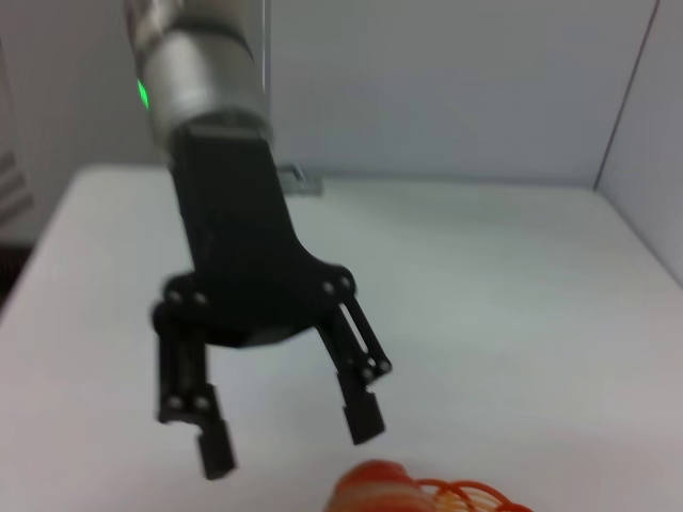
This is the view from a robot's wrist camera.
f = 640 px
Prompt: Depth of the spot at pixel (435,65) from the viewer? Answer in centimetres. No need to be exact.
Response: About 69 cm from the camera.

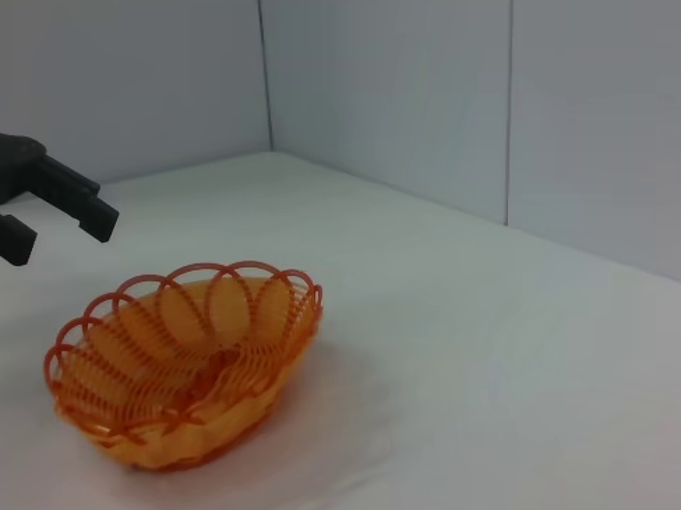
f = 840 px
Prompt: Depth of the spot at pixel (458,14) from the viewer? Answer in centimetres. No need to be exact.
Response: About 67 cm from the camera.

